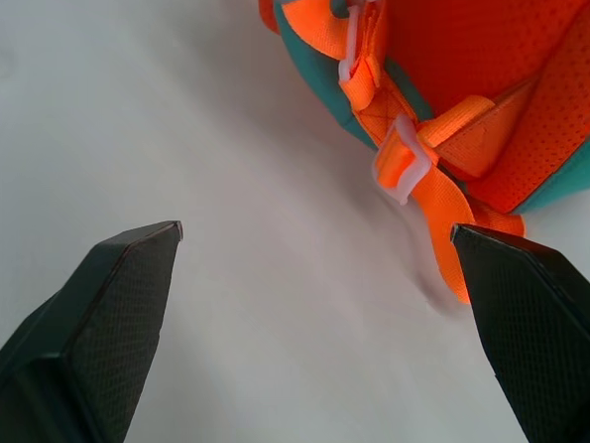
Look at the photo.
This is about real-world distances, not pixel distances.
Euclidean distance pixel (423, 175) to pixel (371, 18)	0.064m.
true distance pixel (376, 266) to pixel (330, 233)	0.028m.
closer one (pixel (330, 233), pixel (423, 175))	Pixel (423, 175).
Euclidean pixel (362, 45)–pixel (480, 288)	0.104m.
